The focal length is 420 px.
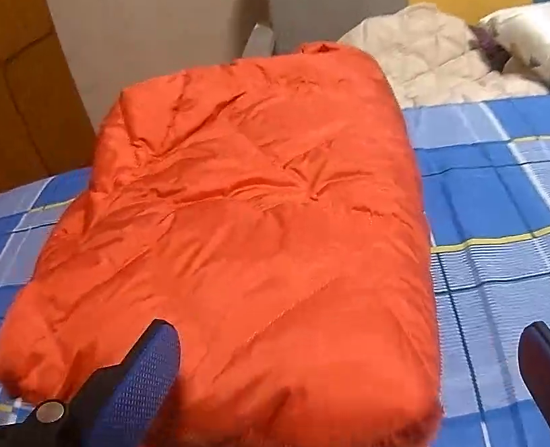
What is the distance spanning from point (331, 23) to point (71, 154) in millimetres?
1135

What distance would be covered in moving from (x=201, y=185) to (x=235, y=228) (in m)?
0.043

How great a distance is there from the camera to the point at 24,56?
125.0 cm

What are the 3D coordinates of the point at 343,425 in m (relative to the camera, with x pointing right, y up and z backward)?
(0.026, -0.085, -0.160)

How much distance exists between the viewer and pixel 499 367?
0.267 m

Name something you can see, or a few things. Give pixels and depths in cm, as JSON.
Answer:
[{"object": "cream quilt", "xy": [424, 55], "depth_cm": 88.2}, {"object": "orange puffer jacket", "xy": [249, 245], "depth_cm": 21.2}]

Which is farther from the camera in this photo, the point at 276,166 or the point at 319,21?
the point at 319,21

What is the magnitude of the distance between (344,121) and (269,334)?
0.185 metres

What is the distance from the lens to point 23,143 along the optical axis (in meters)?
1.274

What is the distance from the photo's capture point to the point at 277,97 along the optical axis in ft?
1.036

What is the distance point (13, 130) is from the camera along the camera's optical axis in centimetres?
122.0

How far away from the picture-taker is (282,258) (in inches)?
8.14

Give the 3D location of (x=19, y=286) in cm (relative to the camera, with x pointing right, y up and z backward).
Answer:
(-35.1, -8.5, -48.3)

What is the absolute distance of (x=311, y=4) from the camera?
1018mm

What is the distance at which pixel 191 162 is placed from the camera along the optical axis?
0.850 feet

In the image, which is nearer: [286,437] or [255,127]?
[286,437]

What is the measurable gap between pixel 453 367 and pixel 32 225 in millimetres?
612

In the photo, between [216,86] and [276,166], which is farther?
[216,86]
